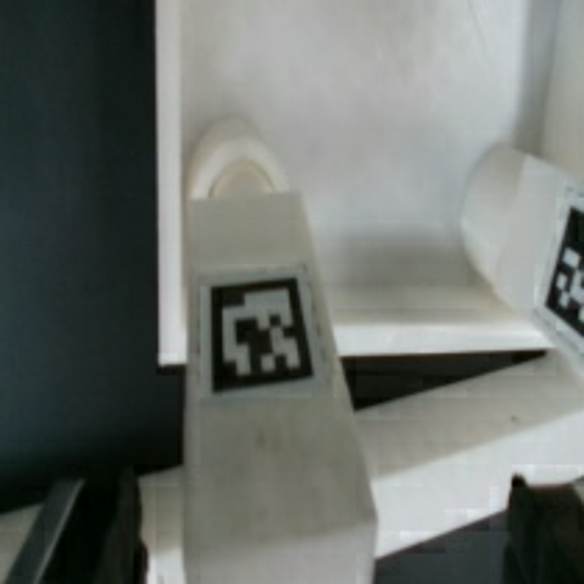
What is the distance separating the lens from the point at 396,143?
0.18 metres

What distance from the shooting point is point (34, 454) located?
165 mm

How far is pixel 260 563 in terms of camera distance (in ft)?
0.22

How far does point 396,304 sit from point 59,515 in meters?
0.13

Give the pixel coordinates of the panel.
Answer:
(396, 143)

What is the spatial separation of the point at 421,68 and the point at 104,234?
12.5 centimetres

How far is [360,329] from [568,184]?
0.237ft

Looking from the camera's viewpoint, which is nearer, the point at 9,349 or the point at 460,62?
the point at 9,349

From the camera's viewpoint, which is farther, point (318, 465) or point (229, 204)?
point (229, 204)

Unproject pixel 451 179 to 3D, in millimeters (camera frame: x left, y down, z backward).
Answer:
(-68, -27, -185)

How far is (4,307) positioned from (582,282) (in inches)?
7.38

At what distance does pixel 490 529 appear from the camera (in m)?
0.23

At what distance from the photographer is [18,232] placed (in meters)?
0.15

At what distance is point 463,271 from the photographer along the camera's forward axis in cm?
19.5

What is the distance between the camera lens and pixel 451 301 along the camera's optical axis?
18.2cm

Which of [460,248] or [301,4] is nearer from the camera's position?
[301,4]

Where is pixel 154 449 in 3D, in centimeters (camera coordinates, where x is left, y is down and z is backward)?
(5.5, 3.5, -17.6)

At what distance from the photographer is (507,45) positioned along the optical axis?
0.593 feet
